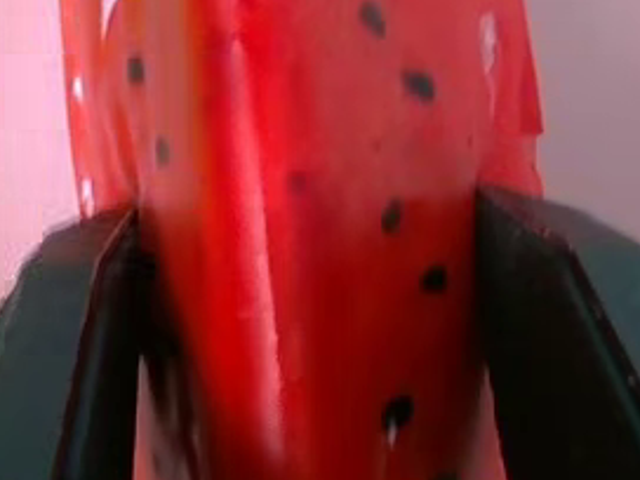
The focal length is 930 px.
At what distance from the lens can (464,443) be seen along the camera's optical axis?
0.089 m

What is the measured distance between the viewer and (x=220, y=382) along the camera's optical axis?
0.244ft

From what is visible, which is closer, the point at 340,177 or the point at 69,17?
the point at 340,177

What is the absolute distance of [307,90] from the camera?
0.244 feet

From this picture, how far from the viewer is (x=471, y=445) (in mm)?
90

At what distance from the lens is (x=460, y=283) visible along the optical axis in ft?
0.286

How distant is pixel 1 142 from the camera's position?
0.165m

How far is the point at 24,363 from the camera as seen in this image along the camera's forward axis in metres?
0.065

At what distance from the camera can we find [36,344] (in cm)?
6.6

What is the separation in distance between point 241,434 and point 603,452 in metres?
0.026

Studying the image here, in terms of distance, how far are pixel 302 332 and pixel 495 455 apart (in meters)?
0.031

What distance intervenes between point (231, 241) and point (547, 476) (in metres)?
0.032

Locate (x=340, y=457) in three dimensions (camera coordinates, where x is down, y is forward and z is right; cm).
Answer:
(1.7, 7.5, 0.1)

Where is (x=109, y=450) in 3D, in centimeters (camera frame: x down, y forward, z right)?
(1.6, 7.1, -1.6)

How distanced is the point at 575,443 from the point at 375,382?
16 mm

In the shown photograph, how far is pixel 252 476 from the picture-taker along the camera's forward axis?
0.242 feet

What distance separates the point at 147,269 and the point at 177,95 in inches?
0.70

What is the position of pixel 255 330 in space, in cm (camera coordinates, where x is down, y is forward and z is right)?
(0.7, 7.2, -0.5)
